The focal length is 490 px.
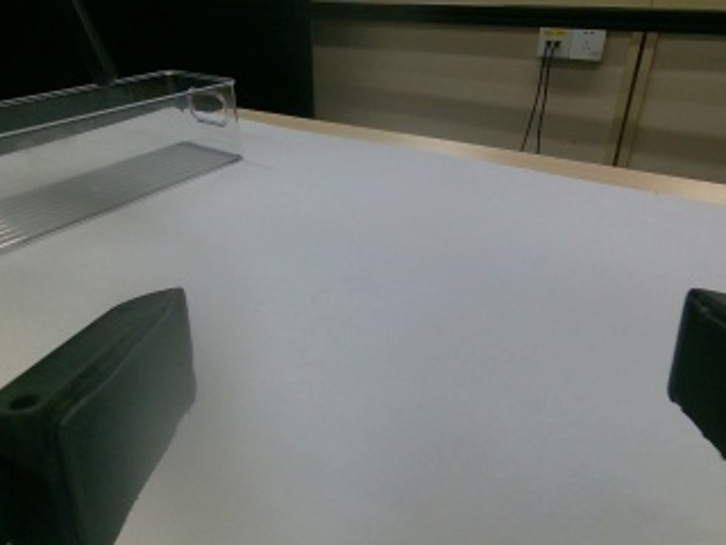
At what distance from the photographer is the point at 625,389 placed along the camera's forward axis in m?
0.209

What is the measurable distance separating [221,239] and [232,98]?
0.544 ft

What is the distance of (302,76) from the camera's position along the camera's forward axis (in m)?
1.473

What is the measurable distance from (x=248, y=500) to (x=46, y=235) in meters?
0.282

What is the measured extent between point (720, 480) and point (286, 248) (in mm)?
255

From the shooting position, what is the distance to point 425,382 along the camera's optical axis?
219 millimetres

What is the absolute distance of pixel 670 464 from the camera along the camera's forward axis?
0.177m

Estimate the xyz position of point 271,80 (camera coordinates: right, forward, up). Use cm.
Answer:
(-25.7, 140.4, 54.2)

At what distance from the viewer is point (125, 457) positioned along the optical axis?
0.070 metres

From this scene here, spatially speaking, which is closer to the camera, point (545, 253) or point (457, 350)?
point (457, 350)

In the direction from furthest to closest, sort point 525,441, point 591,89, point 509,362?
point 591,89 → point 509,362 → point 525,441

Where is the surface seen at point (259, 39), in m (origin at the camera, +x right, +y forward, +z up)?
(-0.274, 1.327, 0.622)

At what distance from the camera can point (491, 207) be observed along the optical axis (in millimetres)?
365

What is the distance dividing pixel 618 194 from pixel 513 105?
1218 mm

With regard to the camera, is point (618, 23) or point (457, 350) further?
point (618, 23)

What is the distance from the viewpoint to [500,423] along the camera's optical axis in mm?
197

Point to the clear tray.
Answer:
(51, 160)

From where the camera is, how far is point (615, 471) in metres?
0.176
